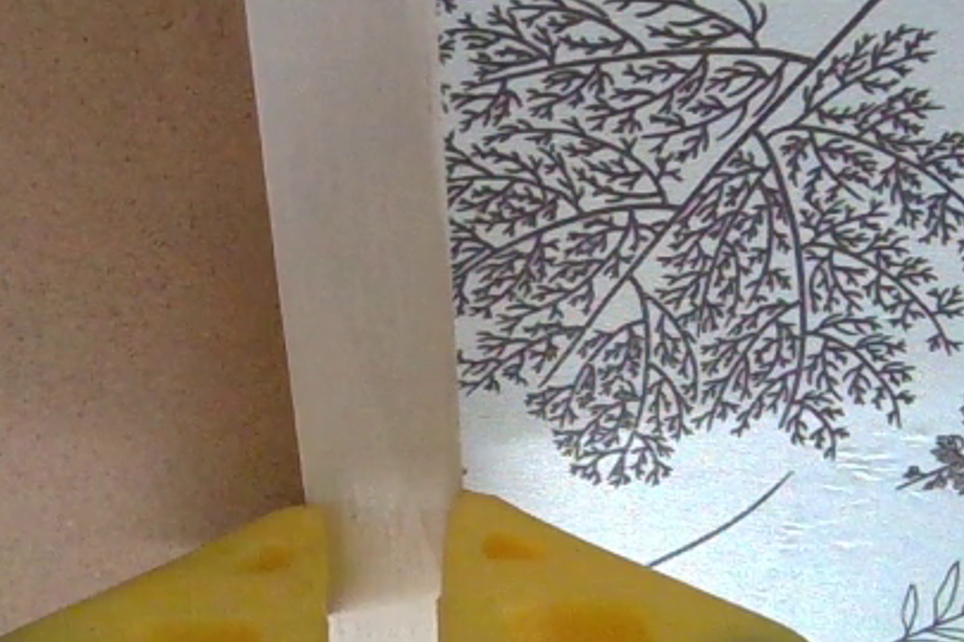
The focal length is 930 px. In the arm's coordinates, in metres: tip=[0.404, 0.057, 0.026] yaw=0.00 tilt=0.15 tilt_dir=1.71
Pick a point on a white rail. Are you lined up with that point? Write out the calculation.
White rail: pixel (334, 105)
Going straight down, the gripper lands at: (375, 534)
Gap right in the image ≈ -0.003 m
Gap up in the image ≈ 0.045 m
Image right, in the arm's axes = (cos(yaw), sin(yaw)) = (cos(0.00), sin(0.00)) = (1.000, 0.000)
Image up, in the arm's axes = (-sin(yaw), cos(yaw)) = (0.000, 1.000)
Move = gap right × image right + gap up × image up = -0.003 × (1.000, 0.000) + 0.045 × (0.000, 1.000) = (-0.003, 0.045) m
New position = tip + move = (0.404, 0.057) + (-0.003, 0.045) = (0.401, 0.102) m
Length of the move = √((-0.003)² + 0.045²) = 0.045 m
Lined up (within 0.02 m)? 0.045 ≥ 0.02, so no
